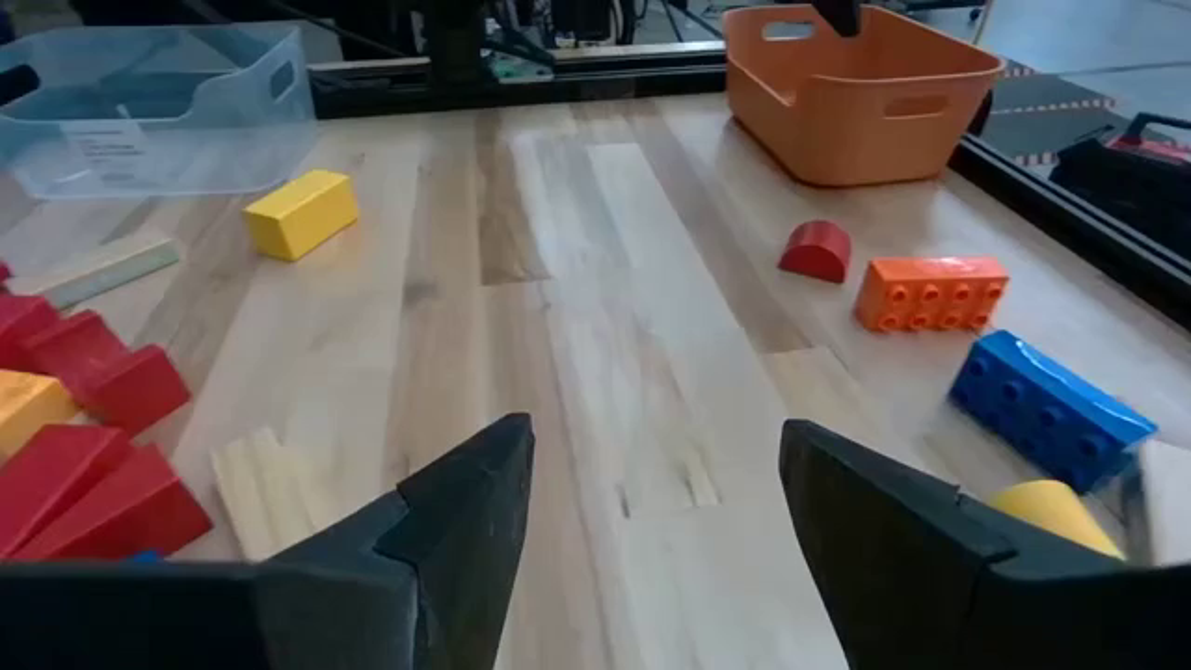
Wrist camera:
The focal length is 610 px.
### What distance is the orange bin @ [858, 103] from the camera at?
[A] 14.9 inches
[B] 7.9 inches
A

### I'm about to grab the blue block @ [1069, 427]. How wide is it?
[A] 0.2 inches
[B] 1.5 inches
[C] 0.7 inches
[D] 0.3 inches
B

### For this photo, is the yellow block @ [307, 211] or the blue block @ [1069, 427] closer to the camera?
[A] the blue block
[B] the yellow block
A

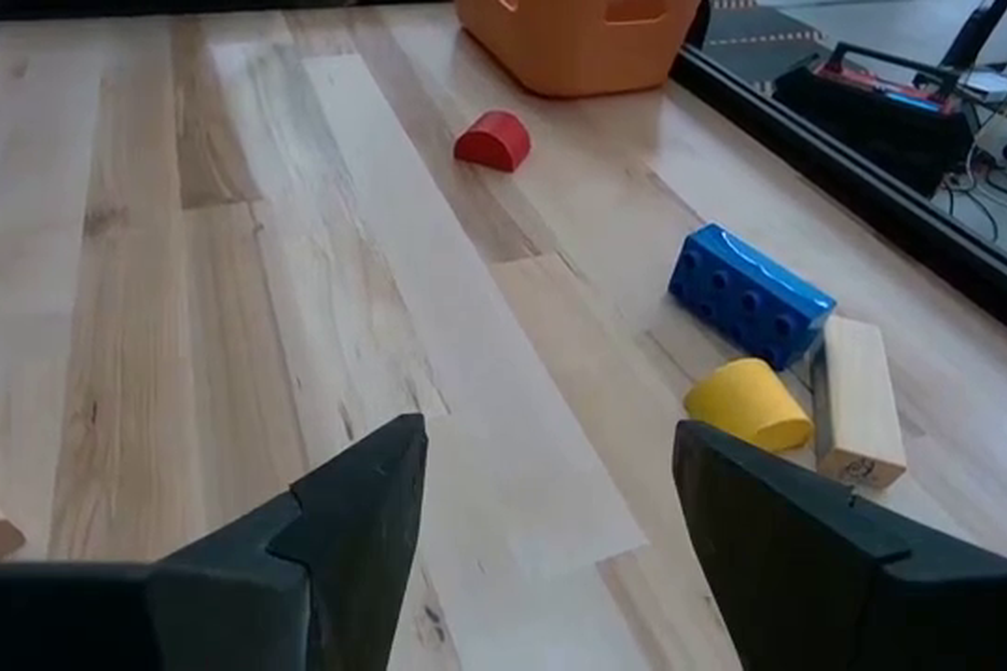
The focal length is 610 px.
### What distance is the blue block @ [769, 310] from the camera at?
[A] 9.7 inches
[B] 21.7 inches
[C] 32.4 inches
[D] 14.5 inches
A

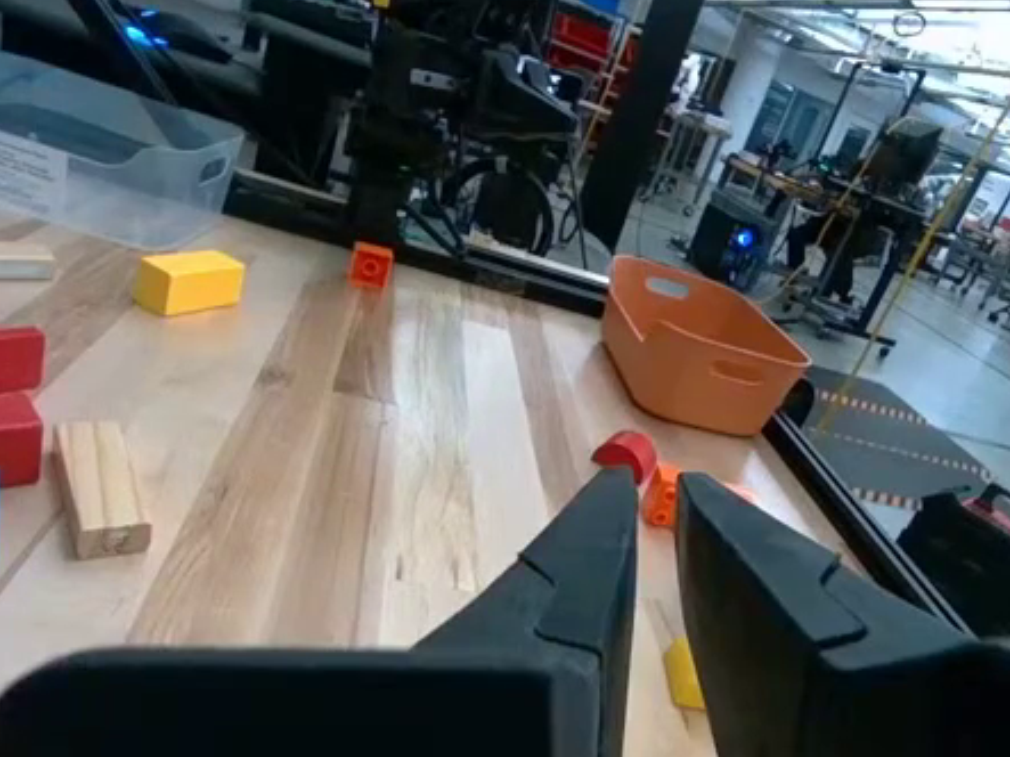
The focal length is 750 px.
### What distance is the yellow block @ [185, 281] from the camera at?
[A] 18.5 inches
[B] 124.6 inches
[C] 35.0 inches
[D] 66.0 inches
A

